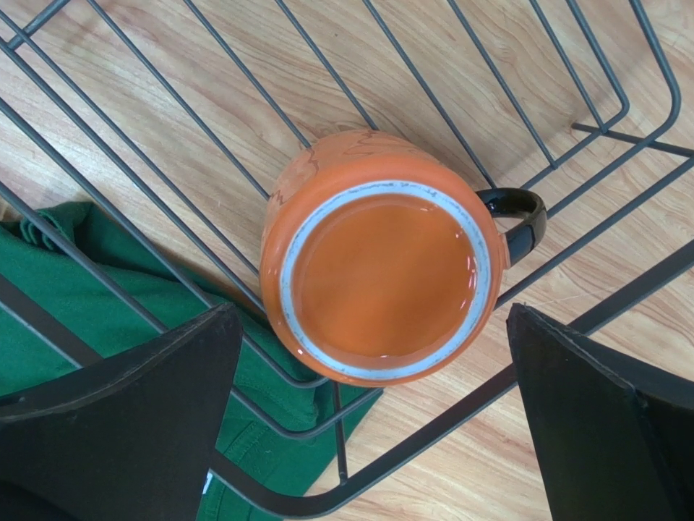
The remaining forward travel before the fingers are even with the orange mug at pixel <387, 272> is 1.1 cm.
